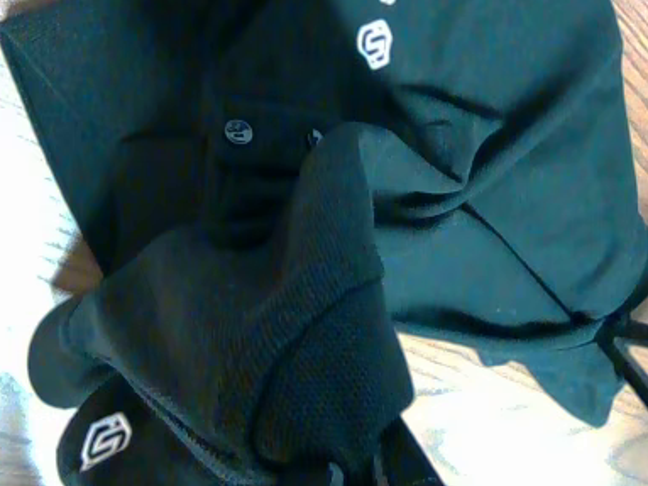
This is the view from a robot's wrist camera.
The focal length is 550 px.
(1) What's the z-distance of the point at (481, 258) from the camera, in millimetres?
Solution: 348
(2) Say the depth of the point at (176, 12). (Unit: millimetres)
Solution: 242
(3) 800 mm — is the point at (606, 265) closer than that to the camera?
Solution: Yes
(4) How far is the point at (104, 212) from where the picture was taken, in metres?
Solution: 0.256
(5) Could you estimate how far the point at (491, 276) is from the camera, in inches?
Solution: 14.0
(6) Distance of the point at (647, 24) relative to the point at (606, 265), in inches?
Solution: 6.6
